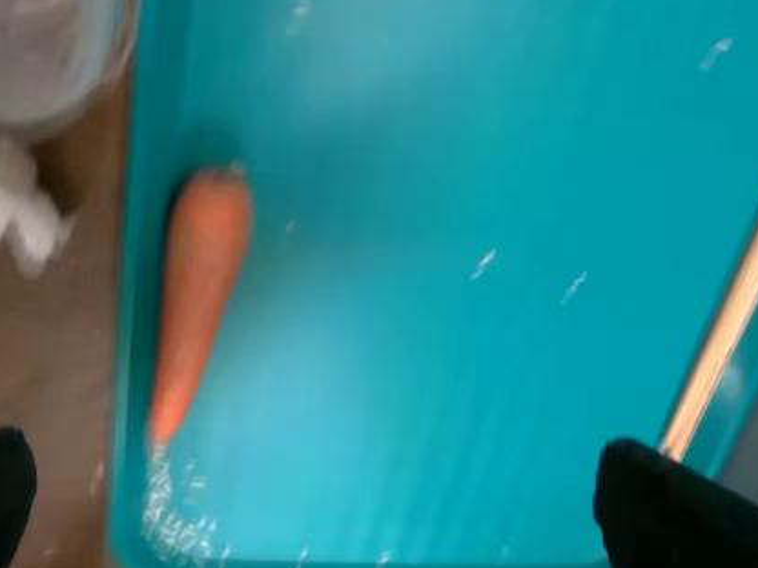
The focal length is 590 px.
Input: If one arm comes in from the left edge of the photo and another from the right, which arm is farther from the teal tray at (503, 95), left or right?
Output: left
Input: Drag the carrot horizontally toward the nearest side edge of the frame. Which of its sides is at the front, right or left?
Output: left
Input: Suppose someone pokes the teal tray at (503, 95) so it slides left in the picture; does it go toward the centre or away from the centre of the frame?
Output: toward the centre
